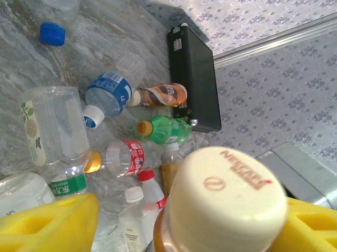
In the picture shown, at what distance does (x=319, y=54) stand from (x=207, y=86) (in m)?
0.404

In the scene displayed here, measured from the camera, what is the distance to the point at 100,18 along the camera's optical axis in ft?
1.309

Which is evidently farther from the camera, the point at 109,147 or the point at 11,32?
the point at 109,147

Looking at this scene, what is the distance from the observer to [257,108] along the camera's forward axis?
77.7 cm

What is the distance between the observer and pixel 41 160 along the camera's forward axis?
0.239 meters

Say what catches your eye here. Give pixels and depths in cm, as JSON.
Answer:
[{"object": "cream cap", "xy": [226, 199], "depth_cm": 5.1}]

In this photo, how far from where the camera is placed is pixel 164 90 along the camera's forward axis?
0.454 m

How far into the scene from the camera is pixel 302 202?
76 millimetres

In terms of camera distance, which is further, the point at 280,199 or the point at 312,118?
the point at 312,118

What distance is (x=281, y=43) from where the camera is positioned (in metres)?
0.742

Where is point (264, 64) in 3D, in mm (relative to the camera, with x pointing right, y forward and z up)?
(356, 780, 236)

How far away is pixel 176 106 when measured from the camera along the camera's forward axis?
55.8 centimetres

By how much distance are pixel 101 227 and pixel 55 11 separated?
1.150ft

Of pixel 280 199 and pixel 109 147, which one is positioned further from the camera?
pixel 109 147

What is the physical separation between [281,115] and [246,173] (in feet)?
2.522

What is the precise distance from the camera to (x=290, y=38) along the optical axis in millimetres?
719

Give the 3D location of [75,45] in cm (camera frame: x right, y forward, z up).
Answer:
(-16.0, 34.3, 13.5)

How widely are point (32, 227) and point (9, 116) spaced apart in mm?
236
